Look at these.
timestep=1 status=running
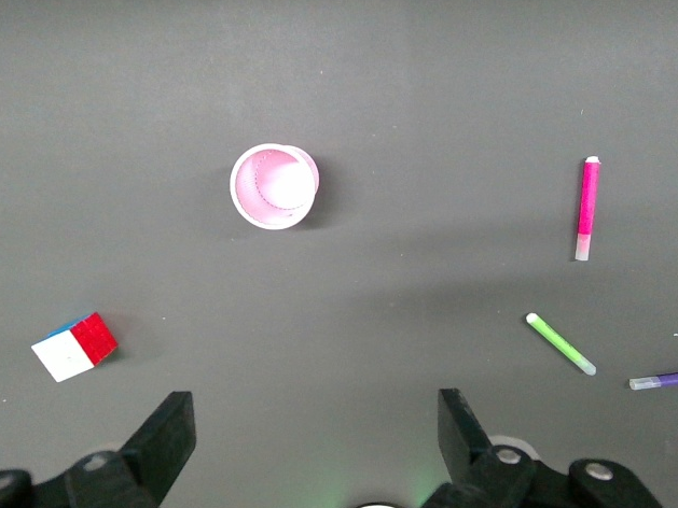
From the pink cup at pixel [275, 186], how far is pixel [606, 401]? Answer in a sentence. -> I get 57.3 cm.
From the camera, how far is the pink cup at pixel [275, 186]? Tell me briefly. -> Estimated at 53.5 cm.
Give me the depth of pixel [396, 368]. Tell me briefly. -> Looks like 60.5 cm.
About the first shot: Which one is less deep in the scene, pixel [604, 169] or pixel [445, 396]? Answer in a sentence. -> It's pixel [445, 396].
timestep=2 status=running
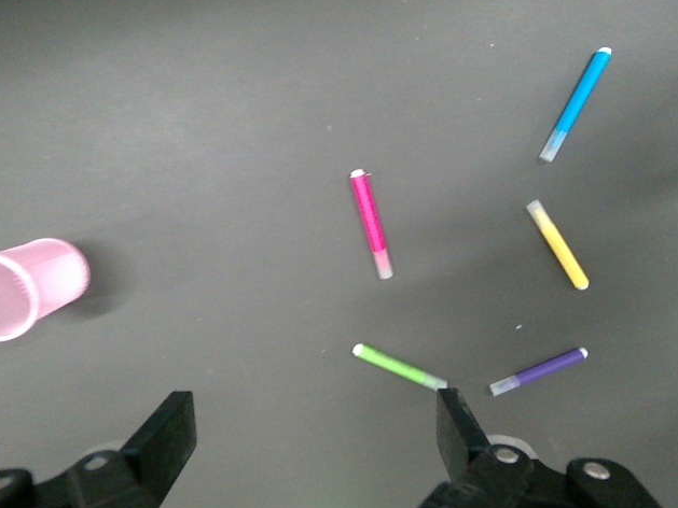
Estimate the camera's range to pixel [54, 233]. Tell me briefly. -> About 49.1 cm.
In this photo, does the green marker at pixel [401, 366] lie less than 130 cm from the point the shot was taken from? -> Yes.
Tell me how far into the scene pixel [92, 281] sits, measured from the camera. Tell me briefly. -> Looks like 50.5 cm.
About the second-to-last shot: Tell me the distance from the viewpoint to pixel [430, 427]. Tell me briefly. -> About 62.9 cm.
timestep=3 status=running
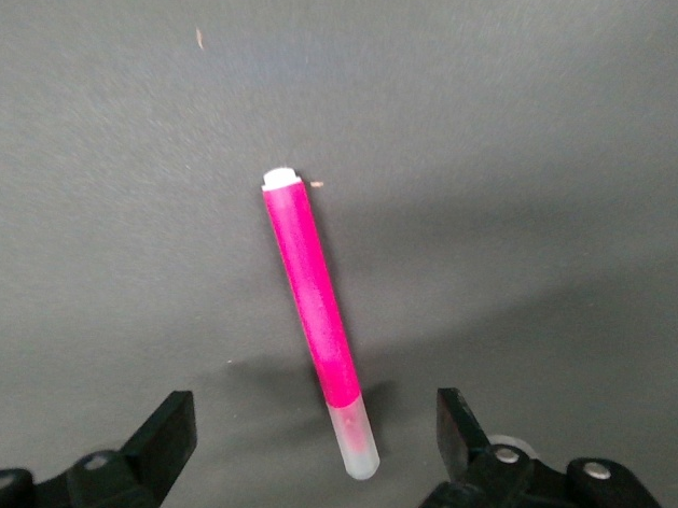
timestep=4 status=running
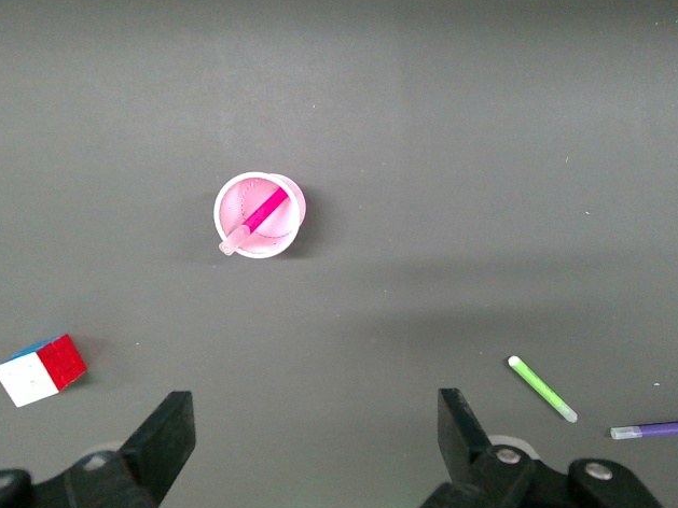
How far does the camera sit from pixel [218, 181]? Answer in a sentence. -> That's 52.7 cm.
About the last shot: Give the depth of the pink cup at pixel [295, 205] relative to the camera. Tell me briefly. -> Roughly 44.1 cm from the viewpoint.
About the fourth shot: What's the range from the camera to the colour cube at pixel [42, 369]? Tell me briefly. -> 52.0 cm or so.
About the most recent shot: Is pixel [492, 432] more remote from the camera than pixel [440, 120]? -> Yes.
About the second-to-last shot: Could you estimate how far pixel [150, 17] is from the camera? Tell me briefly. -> About 16.0 cm from the camera.
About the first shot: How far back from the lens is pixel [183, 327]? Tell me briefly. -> Roughly 59.7 cm from the viewpoint.
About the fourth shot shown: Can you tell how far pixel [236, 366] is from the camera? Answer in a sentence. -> It's 57.8 cm away.
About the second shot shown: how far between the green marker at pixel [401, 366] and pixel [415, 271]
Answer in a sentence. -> I'd say 12.4 cm.
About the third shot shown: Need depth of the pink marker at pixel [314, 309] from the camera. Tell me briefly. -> 16.9 cm, roughly.
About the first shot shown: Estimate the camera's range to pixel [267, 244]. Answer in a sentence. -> I'd estimate 56.1 cm.
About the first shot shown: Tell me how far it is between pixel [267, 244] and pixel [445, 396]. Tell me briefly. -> Roughly 43.8 cm.
